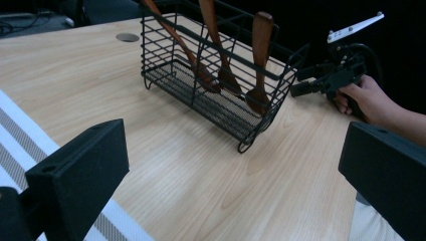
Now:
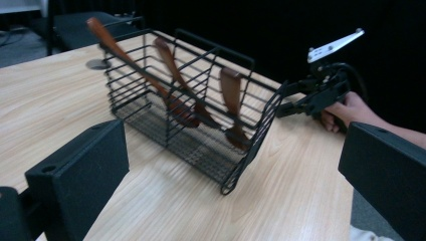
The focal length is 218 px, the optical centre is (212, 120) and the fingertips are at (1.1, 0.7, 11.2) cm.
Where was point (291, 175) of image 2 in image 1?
[304, 145]
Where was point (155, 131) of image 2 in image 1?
[181, 92]
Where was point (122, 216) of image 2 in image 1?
[149, 158]
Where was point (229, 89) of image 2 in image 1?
[260, 34]
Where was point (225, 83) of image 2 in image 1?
[258, 27]
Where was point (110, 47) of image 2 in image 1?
[149, 7]
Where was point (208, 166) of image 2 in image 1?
[229, 125]
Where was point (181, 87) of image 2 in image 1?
[212, 41]
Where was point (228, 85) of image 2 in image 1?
[260, 29]
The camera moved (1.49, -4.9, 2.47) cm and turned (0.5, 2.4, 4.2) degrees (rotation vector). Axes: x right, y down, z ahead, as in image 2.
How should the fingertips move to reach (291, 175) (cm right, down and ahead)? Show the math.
Same point in image 1: (304, 145)
Lens distortion: small
With the camera's turn undone = (304, 145) rotated by (-0.5, -2.4, -4.2) degrees = (295, 140)
Disparity in y = 140 - 175 = -35 px
Pixels from centre = 140 - 120 = 20 px
Depth = (focal length × move down - pixels from centre × move ahead) / disparity = (218 × (-4.9) - 20 × 2.47) / (-35) = (-1068.2 - 49.4) / (-35) = -1117.6 / (-35) = 31.9 cm
Right of the camera ≈ 11.8 cm
Down from the camera ≈ 8.1 cm
Offset = (right, down, depth) - fingertips = (11.8, 8.1, 31.9) - (1.1, 0.7, 11.2) = (10.7, 7.4, 20.7) cm
Is that point where the fingertips would close? no
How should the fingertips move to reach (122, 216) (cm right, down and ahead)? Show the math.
Same point in image 1: (149, 158)
Lens distortion: small
With the camera's turn undone = (149, 158) rotated by (-0.5, -2.4, -4.2) degrees = (142, 165)
Disparity in y = 165 - 216 = -51 px
Pixels from centre = 165 - 120 = 45 px
Depth = (focal length × move down - pixels from centre × move ahead) / disparity = (218 × (-4.9) - 45 × 2.47) / (-51) = (-1068.2 - 111.15) / (-51) = -1179.35 / (-51) = 23.1 cm
Right of the camera = (x - centre x) × depth / focal length = (122 - 212) × 23.1 / 218 = -9.5 cm
Down from the camera = (y - centre y) × depth / focal length = (216 - 120) × 23.1 / 218 = 10.2 cm
Offset = (right, down, depth) - fingertips = (-9.5, 10.2, 23.1) - (1.1, 0.7, 11.2) = (-10.6, 9.5, 11.9) cm
Is that point where the fingertips would close? no
